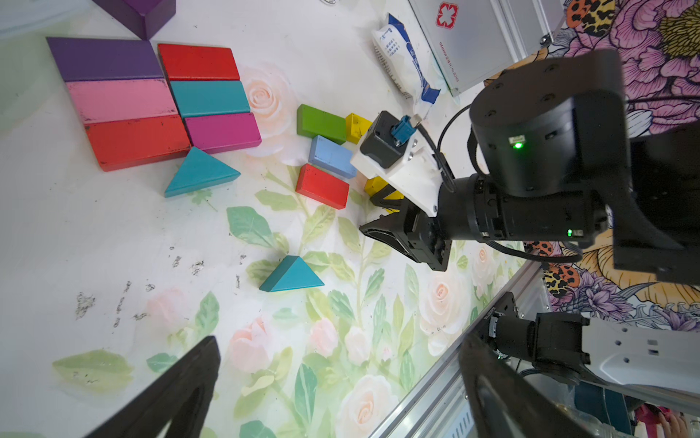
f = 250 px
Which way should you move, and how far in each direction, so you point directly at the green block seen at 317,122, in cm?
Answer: left by 3 centimetres; up by 5 centimetres
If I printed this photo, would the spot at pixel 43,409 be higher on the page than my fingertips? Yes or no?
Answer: no
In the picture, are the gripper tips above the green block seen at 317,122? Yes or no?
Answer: no
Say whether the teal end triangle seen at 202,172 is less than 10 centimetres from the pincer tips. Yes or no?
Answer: no
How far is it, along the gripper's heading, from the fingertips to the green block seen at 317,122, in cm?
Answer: 24 centimetres
